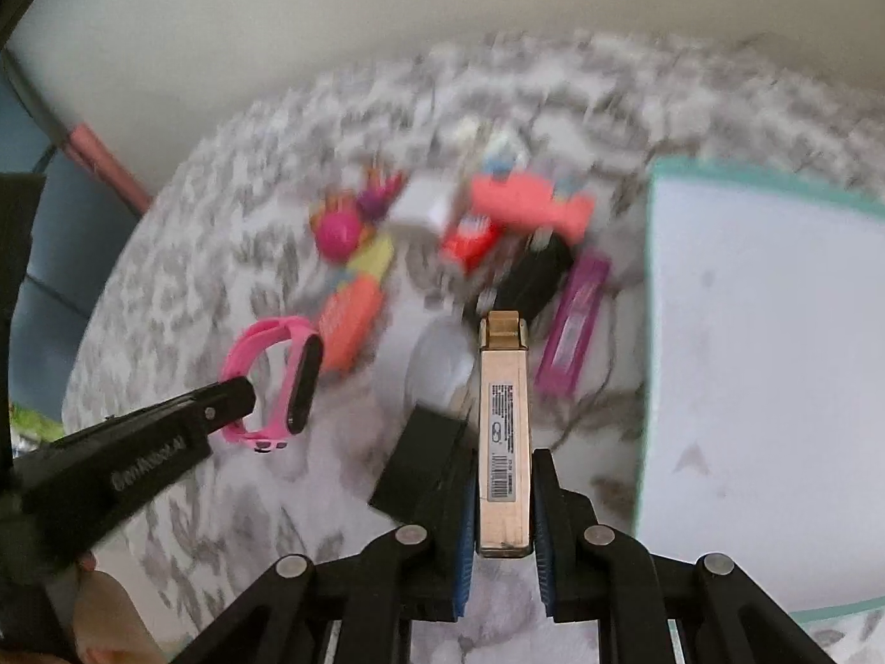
- the purple packet width: 2 centimetres
- depth order the purple packet vs the slim gold box - farther: The purple packet
